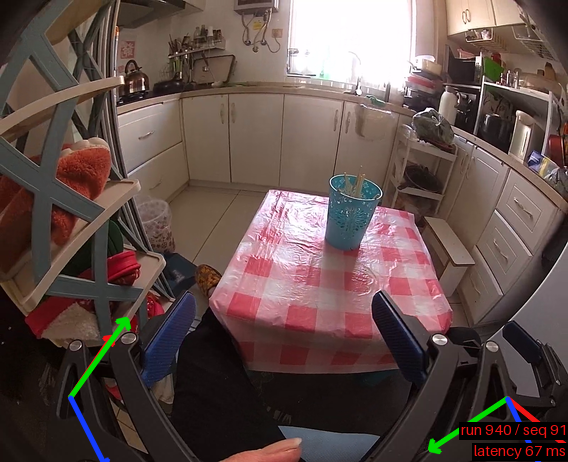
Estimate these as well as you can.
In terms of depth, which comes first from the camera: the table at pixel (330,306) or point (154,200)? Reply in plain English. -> The table at pixel (330,306) sits closer.
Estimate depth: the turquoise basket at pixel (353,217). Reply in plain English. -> The depth is 47.7 cm.
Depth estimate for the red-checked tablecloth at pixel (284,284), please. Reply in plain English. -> About 44.6 cm from the camera.
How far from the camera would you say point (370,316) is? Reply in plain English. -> Approximately 38.5 cm.
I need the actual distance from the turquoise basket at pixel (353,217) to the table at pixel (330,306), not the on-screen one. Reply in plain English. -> Roughly 20.3 cm.
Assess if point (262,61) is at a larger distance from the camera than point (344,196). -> Yes.
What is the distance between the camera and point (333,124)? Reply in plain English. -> Approximately 123.7 cm.
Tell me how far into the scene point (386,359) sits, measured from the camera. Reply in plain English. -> Point (386,359) sits about 37.7 cm away.
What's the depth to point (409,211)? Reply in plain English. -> Maybe 120.4 cm.
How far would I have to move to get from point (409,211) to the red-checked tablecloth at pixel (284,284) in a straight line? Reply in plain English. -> ~112.0 cm
